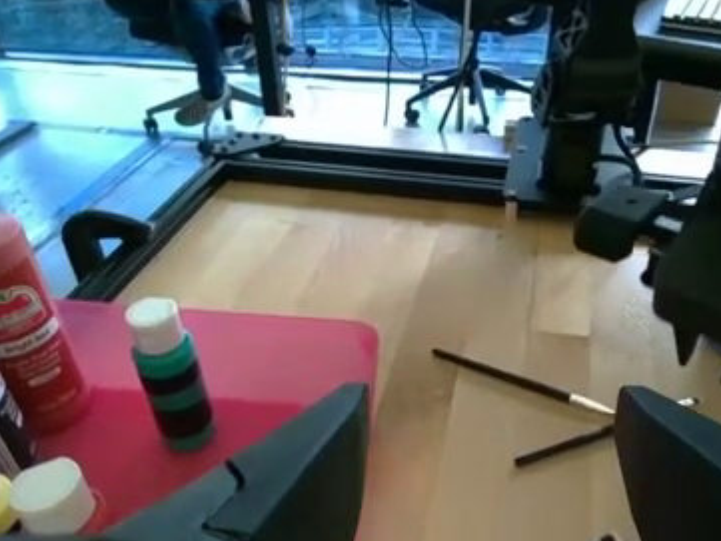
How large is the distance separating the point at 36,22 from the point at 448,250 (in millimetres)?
3800

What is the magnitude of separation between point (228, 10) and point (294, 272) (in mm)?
2140

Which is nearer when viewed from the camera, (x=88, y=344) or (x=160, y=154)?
(x=88, y=344)

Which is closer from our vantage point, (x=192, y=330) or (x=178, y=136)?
(x=192, y=330)

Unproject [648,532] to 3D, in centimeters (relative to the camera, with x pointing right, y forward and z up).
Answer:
(4.1, 8.7, -3.8)

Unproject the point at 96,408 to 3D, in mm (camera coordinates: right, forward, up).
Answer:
(-175, 449, -93)

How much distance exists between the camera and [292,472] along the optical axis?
0.073 m

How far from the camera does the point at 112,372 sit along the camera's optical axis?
1.497ft

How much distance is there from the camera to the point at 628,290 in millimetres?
523

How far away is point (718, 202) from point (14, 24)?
4163 mm

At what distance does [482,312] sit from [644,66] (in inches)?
23.73

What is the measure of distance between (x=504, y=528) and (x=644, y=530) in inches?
11.23

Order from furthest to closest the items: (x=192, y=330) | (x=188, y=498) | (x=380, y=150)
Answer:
(x=380, y=150), (x=192, y=330), (x=188, y=498)

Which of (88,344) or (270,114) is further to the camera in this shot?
(270,114)

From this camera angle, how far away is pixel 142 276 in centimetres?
57.6

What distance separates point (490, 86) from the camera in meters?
2.971

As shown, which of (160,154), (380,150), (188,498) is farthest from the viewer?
(160,154)

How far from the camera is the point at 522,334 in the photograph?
0.485 m

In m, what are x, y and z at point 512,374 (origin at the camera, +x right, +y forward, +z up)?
(0.107, 0.442, -0.073)

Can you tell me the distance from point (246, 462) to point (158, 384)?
320 millimetres

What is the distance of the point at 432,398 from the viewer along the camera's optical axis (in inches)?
17.15

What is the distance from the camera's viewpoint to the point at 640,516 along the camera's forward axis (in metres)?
0.090

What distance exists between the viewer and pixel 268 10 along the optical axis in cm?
211.2
